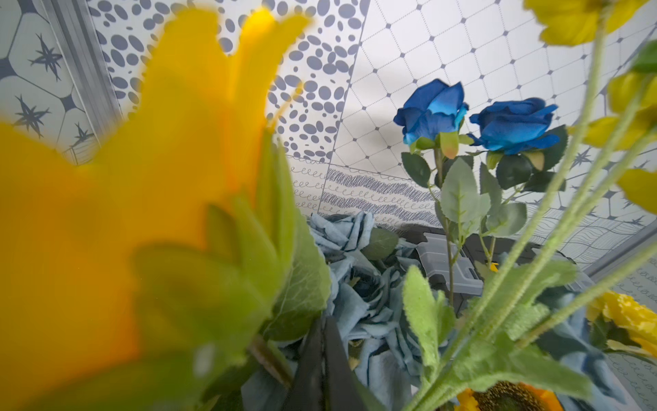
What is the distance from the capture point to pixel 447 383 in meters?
0.134

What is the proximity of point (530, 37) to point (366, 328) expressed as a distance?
451mm

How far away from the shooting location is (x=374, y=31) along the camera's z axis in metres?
0.335

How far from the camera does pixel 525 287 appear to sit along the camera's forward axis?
12.2cm

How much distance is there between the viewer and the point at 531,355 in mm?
90

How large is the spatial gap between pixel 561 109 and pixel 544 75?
0.079 meters

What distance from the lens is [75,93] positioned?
0.351 meters

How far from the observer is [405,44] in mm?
344

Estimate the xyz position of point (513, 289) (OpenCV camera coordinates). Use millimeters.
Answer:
(105, 47, 128)

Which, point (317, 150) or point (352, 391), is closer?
point (352, 391)

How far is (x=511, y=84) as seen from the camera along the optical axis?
1.233 feet

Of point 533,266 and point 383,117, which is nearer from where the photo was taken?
point 533,266

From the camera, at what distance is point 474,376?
0.120 m

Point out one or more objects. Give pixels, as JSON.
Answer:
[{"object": "blurred yellow bloom", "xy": [124, 214]}]

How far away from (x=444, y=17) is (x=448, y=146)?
0.249 metres

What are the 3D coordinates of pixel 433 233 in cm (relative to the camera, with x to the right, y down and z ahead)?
(24.1, 6.8, 50.5)

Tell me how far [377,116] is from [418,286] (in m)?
0.337

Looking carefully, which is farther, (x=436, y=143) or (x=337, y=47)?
(x=337, y=47)
